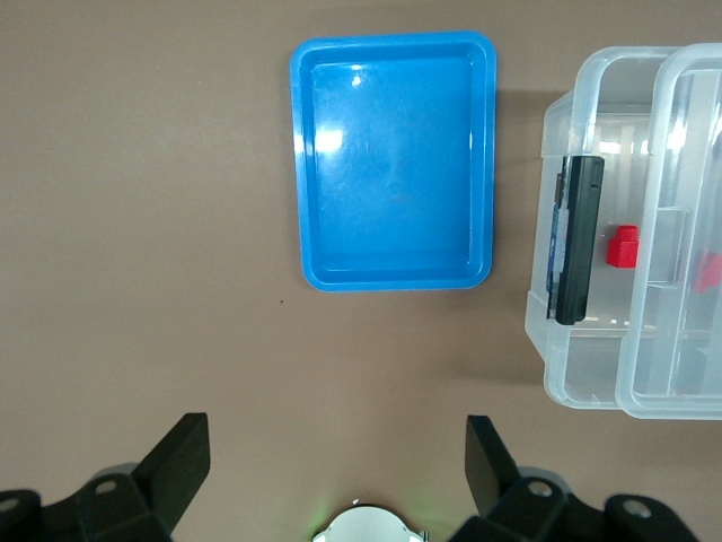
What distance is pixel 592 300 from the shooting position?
0.643m

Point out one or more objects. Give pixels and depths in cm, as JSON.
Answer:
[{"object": "box", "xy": [564, 350], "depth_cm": 48.7}, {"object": "latch", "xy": [575, 237], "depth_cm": 45.4}, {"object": "red block", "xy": [622, 245], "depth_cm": 58.8}]

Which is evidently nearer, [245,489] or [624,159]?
[624,159]

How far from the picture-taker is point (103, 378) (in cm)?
69.9

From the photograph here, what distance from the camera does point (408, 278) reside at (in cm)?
62.8

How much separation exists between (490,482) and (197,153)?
2.001ft

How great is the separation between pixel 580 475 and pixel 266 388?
53.3cm

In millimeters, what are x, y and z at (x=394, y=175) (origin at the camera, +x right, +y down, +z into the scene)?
(42, -141, 614)

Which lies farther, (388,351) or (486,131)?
(388,351)

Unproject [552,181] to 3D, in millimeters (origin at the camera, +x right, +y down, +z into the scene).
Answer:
(247, -125, 574)

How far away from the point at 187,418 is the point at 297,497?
68.2 centimetres

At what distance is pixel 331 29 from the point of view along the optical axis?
57.5cm

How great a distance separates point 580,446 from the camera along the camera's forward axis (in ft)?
2.306

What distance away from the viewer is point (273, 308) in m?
0.665

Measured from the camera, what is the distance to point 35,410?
714mm

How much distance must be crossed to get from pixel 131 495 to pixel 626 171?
0.681 m

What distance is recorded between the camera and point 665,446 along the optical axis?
69.9cm

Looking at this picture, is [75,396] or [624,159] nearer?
[624,159]
